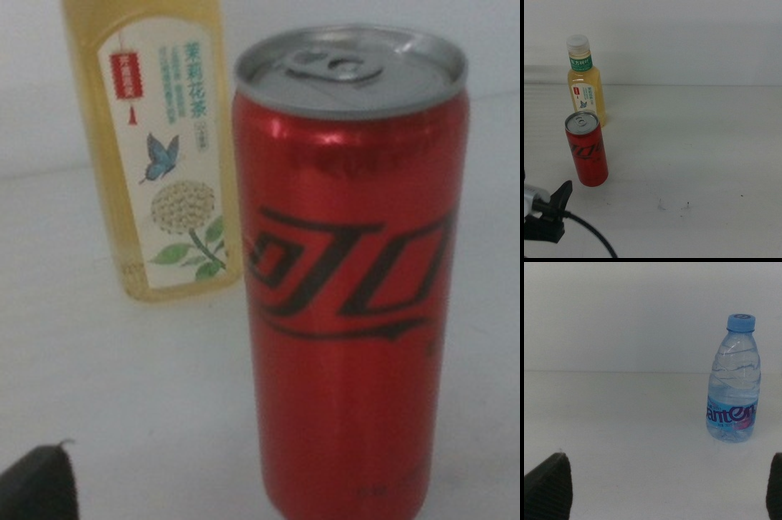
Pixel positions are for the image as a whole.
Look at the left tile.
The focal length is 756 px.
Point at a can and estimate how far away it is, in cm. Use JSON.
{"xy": [352, 275], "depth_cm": 17.7}
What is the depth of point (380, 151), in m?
0.159
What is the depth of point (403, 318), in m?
0.188
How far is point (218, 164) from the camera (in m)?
0.324
